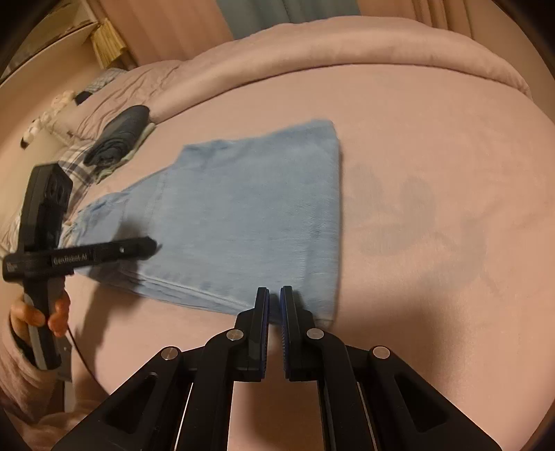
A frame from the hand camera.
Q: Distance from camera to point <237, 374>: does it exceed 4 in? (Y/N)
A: N.
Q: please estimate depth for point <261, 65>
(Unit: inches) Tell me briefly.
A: Somewhere near 13.5 in.
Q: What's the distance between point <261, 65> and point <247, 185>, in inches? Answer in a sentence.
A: The distance is about 13.9 in.
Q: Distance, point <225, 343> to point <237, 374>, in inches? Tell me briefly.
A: Just about 0.5 in.
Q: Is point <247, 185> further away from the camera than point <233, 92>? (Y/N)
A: N.
